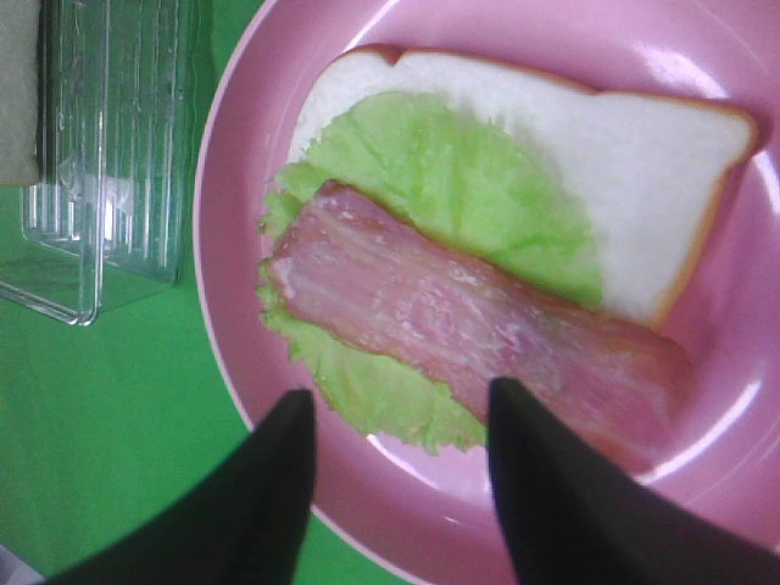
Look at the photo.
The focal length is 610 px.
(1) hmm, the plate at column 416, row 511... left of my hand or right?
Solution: right
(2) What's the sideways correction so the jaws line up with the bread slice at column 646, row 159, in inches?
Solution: right by 2.5
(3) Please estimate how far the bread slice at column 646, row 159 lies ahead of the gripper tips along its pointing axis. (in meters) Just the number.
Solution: 0.049
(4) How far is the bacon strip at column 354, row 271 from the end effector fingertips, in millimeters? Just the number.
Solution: 81
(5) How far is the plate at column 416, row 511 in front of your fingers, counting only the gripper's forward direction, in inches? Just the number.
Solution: 2.6
